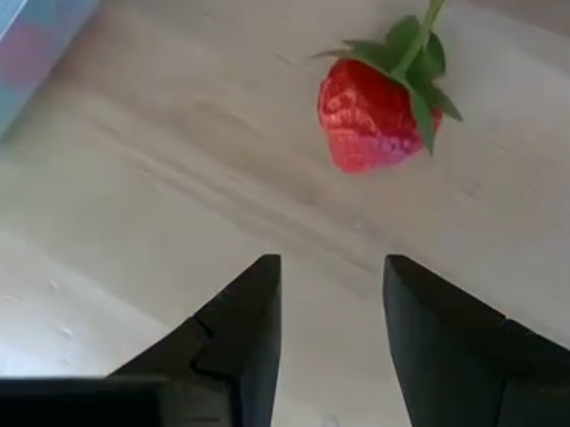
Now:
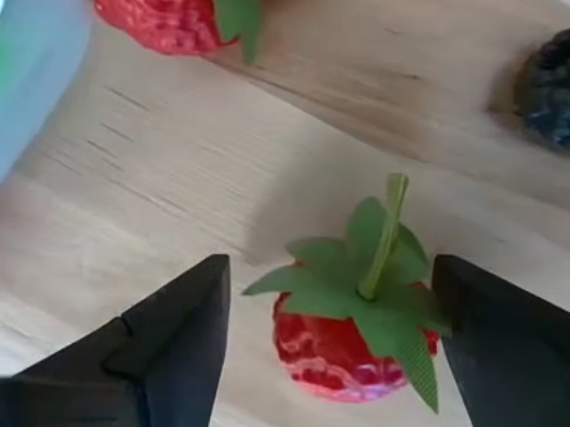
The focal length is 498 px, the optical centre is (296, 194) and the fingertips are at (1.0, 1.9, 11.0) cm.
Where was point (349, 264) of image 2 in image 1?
[386, 56]
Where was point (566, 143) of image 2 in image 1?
out of view
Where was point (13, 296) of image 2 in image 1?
[107, 97]
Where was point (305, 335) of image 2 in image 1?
[347, 93]
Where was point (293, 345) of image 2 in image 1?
[335, 102]
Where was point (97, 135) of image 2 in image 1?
out of view
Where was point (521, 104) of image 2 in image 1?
out of view
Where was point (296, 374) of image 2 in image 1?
[334, 123]
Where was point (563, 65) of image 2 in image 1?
out of view
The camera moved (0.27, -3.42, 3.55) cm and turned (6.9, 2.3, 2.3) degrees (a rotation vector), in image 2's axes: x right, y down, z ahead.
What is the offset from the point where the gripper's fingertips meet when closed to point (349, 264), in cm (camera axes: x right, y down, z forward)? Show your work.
Match in image 1: (386, 56)
Lens distortion: small
Without the rotation = (386, 56) rotated by (-6.9, -2.3, -2.3) degrees = (359, 116)
Shift in y = 116 - 264 = -148 px
Pixels from centre = 116 - 194 = -78 px
Depth = (focal length * move down - pixels from centre * move ahead) / shift = (498 * (-3.42) - (-78) * 3.55) / (-148) = (-1703.16 - (-276.9)) / (-148) = -1426.26 / (-148) = 9.6 cm
Right of the camera = (x - centre x) * depth / focal length = (349 - 296) * 9.6 / 498 = 1.0 cm
Down from the camera = (y - centre y) * depth / focal length = (264 - 194) * 9.6 / 498 = 1.3 cm
From the fingertips = (right, down, depth) - fingertips = (1.0, 1.3, 9.6) - (1.0, 1.9, 11.0) = (0.0, -0.6, -1.4) cm
If I closed now, would that point be between the fingertips? yes
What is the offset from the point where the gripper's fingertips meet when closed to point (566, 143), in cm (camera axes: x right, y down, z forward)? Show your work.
Match in image 1: out of view, so can't triangulate
Estimated depth: about 9.3 cm
Right of the camera = (x - centre x) * depth / focal length = (566 - 296) * 9.3 / 498 = 5.0 cm
Down from the camera = (y - centre y) * depth / focal length = (143 - 194) * 9.3 / 498 = -1.0 cm
From the fingertips = (right, down, depth) - fingertips = (5.0, -1.0, 9.3) - (1.0, 1.9, 11.0) = (4.0, -2.9, -1.7) cm
If I closed now, would that point be between the fingertips? no
